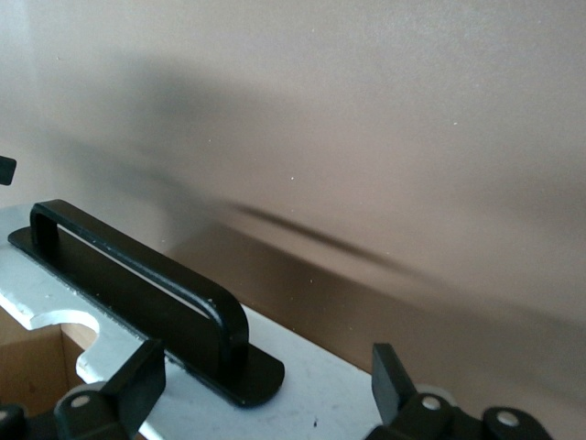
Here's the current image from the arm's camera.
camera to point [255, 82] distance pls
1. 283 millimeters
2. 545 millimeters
1. 283 millimeters

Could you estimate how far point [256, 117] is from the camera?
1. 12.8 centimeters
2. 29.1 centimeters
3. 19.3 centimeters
2. 29.1 centimeters

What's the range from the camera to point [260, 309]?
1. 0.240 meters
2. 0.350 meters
2. 0.350 meters

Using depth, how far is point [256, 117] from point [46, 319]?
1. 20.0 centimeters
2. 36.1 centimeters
1. 20.0 centimeters

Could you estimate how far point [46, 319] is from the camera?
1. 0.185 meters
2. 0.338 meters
1. 0.185 meters

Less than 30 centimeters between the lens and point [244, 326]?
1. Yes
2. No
1. Yes

